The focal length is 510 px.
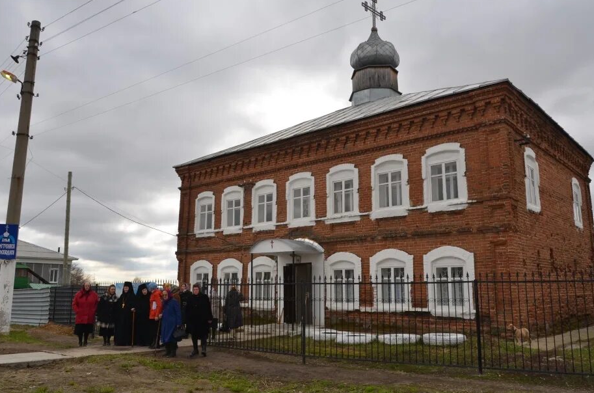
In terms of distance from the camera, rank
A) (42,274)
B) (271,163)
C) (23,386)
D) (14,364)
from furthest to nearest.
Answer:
(42,274), (271,163), (14,364), (23,386)

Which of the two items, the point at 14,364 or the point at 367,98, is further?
the point at 367,98

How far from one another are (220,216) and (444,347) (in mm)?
11451

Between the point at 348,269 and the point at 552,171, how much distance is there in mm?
7216

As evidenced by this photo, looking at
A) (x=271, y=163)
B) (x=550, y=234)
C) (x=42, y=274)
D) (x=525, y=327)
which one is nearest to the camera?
(x=525, y=327)

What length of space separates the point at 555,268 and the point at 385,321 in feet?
17.5

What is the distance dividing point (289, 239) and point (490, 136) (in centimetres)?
743

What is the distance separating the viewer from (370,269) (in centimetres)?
1534

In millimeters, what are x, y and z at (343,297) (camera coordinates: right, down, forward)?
(1402, 3050, 15568)

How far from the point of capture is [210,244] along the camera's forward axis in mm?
20885

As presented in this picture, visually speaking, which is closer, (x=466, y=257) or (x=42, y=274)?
(x=466, y=257)

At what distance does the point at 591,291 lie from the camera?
1721 centimetres

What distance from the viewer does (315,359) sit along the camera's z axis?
10.7 meters

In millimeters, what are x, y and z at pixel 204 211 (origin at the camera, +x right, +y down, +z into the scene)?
(-3892, 615, 21542)

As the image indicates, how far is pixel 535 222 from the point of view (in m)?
14.3

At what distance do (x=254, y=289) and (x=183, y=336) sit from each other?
7583mm

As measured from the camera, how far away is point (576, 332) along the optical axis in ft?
46.7

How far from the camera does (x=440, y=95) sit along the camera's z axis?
14305 mm

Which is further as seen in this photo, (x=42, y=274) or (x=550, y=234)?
(x=42, y=274)

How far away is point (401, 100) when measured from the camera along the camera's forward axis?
1732 centimetres

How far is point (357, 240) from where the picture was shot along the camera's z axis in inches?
622

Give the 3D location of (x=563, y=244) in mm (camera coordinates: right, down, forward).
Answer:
(8386, 1506, 16168)

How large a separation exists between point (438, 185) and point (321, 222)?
13.9 feet
